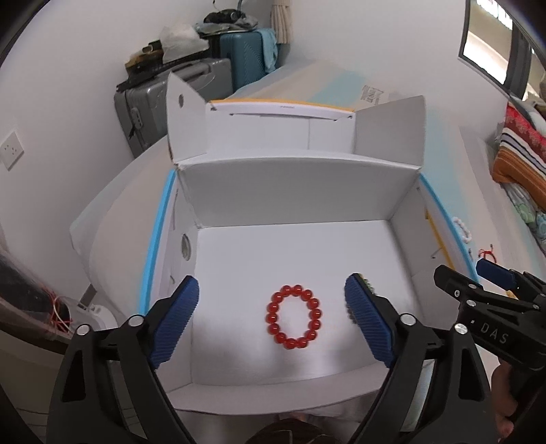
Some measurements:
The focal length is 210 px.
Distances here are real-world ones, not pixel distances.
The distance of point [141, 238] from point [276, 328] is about 25.2 cm.
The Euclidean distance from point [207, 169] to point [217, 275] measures 13.5 cm.
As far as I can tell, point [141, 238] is 29.8 cm from the camera.
